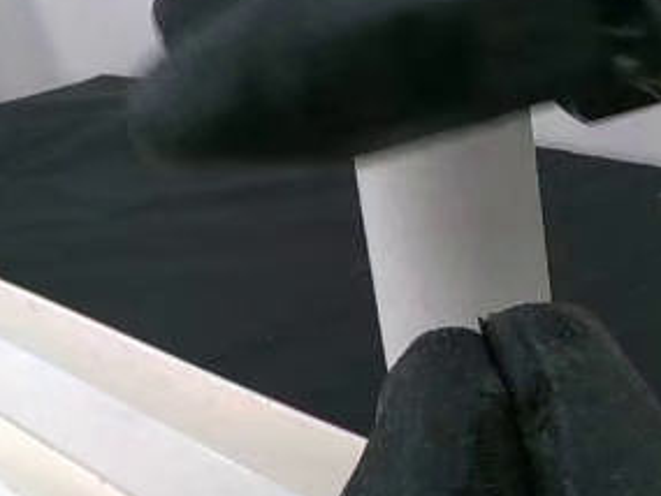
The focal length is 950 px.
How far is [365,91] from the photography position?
0.136m

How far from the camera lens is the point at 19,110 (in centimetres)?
88.6

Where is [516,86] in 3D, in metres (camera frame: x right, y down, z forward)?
(0.028, -0.024, 0.142)

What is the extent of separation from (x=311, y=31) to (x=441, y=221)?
0.190ft

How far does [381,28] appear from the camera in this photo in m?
0.133

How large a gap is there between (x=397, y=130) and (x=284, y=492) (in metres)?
0.162

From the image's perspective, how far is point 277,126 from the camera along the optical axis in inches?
5.40

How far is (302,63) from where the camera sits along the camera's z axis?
133 mm

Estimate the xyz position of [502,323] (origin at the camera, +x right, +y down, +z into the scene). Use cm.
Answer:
(1.7, 0.8, 9.3)

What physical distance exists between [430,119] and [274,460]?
6.41 inches

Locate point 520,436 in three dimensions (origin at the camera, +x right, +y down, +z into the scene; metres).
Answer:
(0.015, 0.015, 0.072)

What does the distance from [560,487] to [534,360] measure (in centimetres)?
1.7

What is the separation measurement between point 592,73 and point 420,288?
0.198 ft

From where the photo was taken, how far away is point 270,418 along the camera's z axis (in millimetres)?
276

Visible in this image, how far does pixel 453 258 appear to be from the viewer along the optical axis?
182 mm

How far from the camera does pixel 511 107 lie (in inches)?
5.74

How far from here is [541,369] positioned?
78mm
